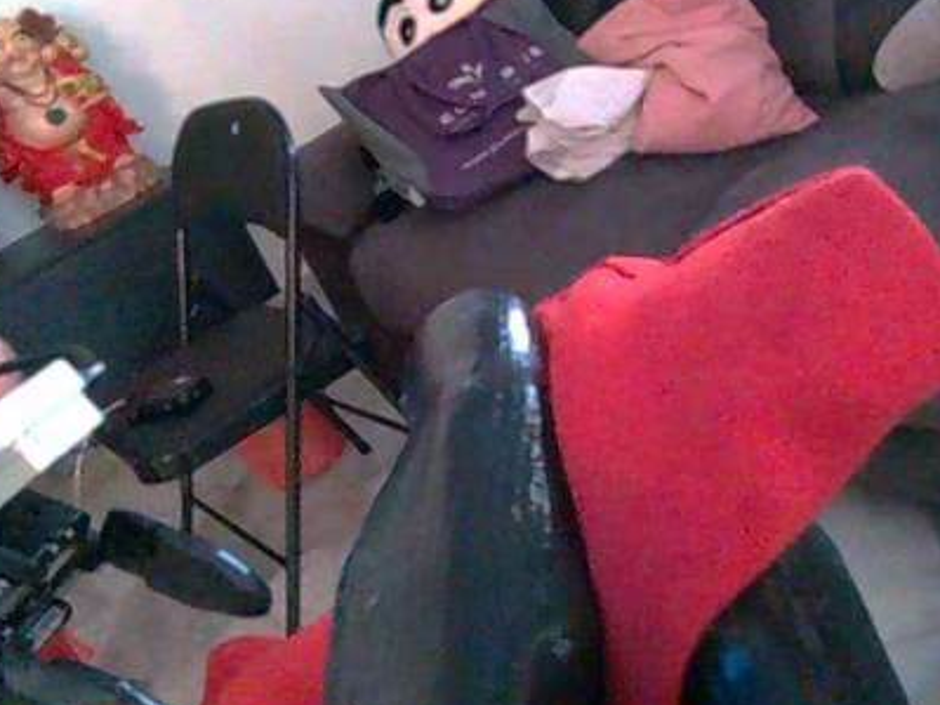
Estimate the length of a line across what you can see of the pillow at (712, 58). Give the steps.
Actual size ≈ 15.1 cm
Opposite edges: (643, 98), (766, 28)
Size in pixels = √((766 − 643)² + (98 − 28)²) = 142 px
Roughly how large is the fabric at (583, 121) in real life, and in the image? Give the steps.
Actual size ≈ 12.5 cm
Opposite edges: (583, 67), (583, 180)
Size in pixels = 180 − 67 = 113 px
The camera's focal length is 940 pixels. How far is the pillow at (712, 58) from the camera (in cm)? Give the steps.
Depth = focal length × actual size ÷ size in pixels = 940 × 15.1 ÷ 142 = 100.0 cm
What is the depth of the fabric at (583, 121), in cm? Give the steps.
Depth = focal length × actual size ÷ size in pixels = 940 × 12.5 ÷ 113 = 104.0 cm
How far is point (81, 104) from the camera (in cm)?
149.6
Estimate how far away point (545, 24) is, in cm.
120.2
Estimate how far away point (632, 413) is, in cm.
6.4
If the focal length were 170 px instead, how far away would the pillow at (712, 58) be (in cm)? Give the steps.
Depth = focal length × actual size ÷ size in pixels = 170 × 15.1 ÷ 142 = 18.1 cm
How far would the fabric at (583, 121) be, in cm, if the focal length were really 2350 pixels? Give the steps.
Depth = focal length × actual size ÷ size in pixels = 2350 × 12.5 ÷ 113 = 260.0 cm
